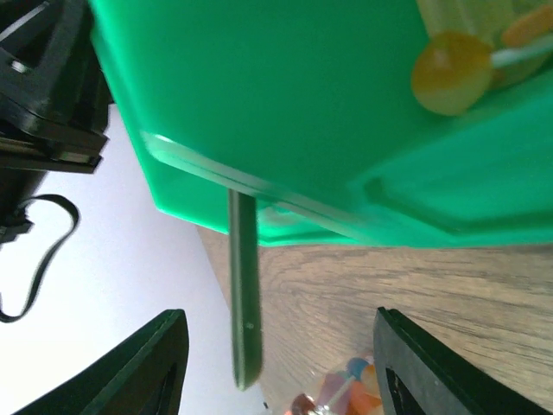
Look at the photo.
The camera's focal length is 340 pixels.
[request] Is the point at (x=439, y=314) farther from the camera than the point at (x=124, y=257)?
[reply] no
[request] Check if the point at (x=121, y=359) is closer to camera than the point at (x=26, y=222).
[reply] yes
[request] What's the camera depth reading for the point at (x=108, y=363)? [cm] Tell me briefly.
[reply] The z-distance from the camera to the point at (x=108, y=363) is 6.2 cm.
